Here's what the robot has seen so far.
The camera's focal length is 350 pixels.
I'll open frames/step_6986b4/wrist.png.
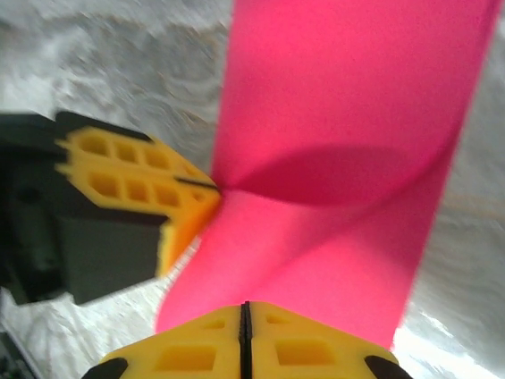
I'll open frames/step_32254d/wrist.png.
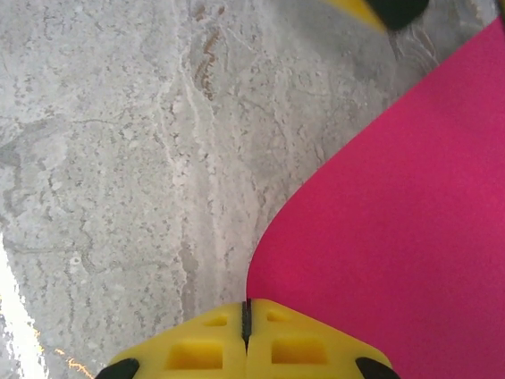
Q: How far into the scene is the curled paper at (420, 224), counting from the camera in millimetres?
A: about 131mm
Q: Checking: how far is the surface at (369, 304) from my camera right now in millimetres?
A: about 120mm
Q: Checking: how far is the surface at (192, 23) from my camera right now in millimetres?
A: about 149mm
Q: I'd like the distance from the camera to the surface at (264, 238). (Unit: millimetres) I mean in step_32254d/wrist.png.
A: about 123mm
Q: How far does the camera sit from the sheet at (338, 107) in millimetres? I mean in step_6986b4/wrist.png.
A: about 118mm
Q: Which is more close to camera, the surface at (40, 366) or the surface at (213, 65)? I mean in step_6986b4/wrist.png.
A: the surface at (213, 65)
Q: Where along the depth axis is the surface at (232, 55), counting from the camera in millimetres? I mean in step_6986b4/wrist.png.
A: about 148mm
